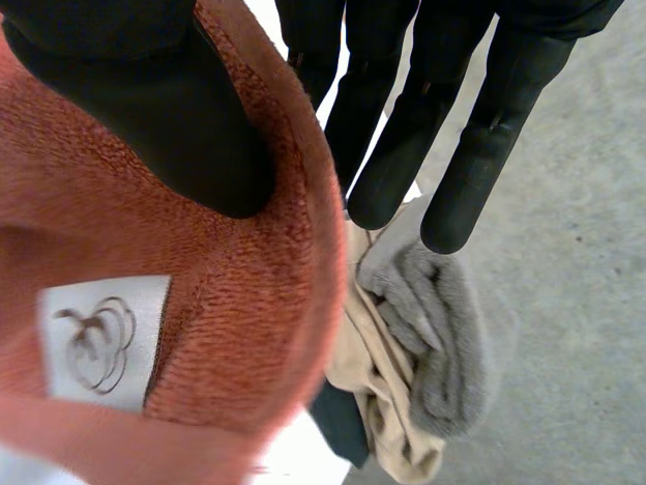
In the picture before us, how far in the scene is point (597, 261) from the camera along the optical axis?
25.17 inches

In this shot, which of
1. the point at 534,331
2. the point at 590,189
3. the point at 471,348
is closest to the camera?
the point at 471,348

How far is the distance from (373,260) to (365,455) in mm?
196

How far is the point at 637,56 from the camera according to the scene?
1.719 feet

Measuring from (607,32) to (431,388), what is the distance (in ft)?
1.709

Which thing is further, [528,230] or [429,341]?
[528,230]

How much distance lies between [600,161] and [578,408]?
1.507ft

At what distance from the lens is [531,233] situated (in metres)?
0.674

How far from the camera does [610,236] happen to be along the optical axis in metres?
0.618

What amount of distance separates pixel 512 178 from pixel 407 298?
1.427 feet

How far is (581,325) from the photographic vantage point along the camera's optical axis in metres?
0.689

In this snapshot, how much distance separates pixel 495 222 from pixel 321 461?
494mm

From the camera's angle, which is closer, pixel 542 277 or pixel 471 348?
pixel 471 348

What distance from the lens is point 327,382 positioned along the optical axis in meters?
0.364

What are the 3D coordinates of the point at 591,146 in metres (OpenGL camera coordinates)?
(0.387, 0.138, -0.585)

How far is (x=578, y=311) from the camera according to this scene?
2.241ft

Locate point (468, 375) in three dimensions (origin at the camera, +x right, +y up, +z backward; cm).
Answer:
(11.0, -10.1, -31.0)

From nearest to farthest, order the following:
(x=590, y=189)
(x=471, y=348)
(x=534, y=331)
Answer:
(x=471, y=348) → (x=590, y=189) → (x=534, y=331)

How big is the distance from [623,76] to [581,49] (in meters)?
0.065

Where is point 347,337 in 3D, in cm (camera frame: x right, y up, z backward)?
(2.0, -8.0, -34.5)

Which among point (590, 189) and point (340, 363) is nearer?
point (340, 363)

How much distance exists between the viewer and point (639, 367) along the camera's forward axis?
26.33 inches

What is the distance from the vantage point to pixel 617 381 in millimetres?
695
